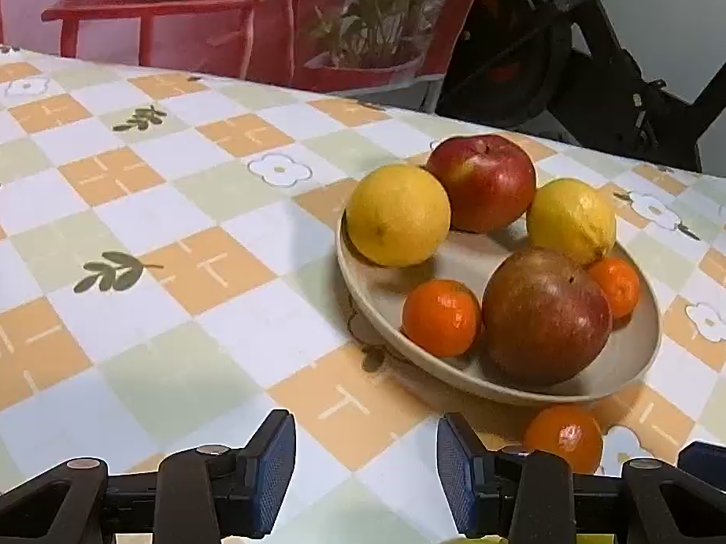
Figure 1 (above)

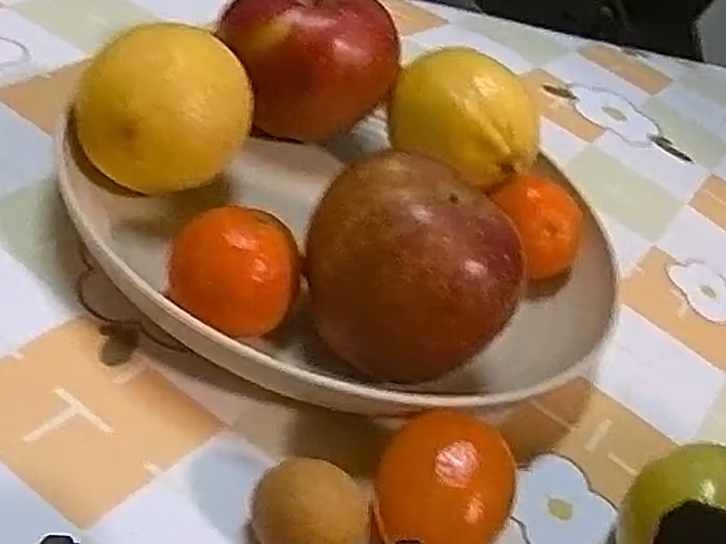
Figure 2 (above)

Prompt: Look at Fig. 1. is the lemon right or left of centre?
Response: right

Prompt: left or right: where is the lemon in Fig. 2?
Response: left

